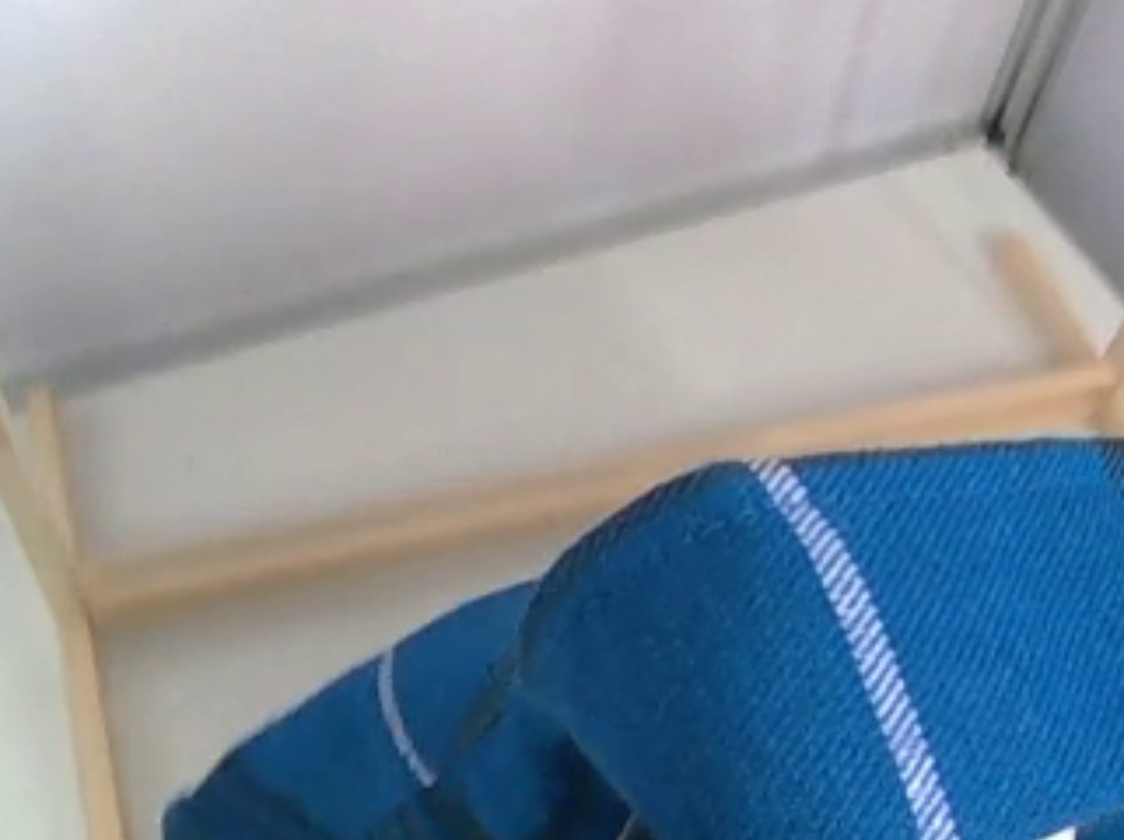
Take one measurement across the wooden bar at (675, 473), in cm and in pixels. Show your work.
Actual size ≈ 57.8 cm
Endpoints: (88, 596), (1103, 384)
Apparent size = √((1103 − 88)² + (596 − 384)²) = 1037 px
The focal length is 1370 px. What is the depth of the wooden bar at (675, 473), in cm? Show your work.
Depth = focal length × actual size / apparent size = 1370 × 57.8 / 1037 = 76.4 cm
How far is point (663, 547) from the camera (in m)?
0.115
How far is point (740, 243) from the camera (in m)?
0.887
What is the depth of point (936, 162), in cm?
96.4
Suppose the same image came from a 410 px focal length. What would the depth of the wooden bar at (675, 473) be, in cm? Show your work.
Depth = focal length × actual size / apparent size = 410 × 57.8 / 1037 = 22.9 cm
